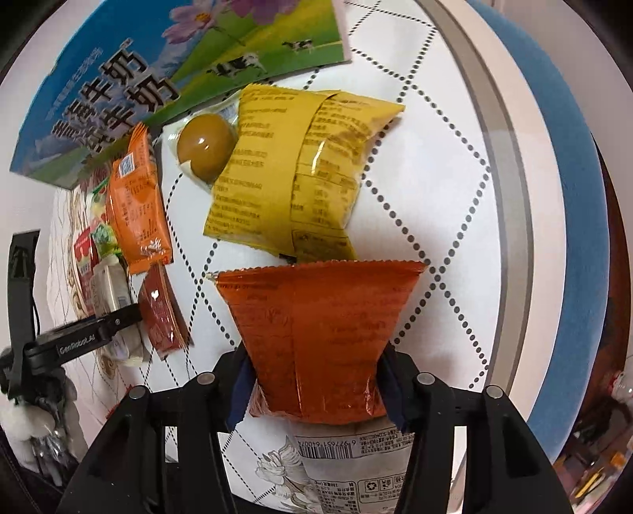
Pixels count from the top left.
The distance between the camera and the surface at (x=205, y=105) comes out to 13.7 cm.
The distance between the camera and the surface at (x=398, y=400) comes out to 6.6 cm.
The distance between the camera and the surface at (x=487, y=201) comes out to 9.1 cm.
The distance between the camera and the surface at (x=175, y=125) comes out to 13.5 cm.
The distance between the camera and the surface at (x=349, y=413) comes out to 8.8 cm.
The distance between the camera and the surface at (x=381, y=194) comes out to 10.9 cm.
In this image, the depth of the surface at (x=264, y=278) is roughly 7.6 cm.
